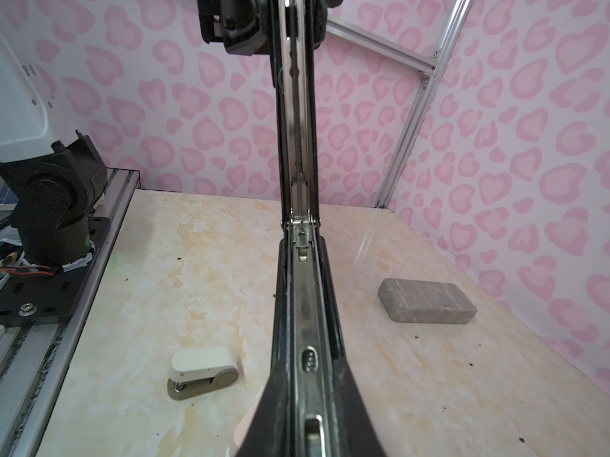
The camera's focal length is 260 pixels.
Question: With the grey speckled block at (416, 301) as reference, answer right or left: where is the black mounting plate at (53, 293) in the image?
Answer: left

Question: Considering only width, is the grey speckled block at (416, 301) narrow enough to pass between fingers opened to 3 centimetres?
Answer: No.

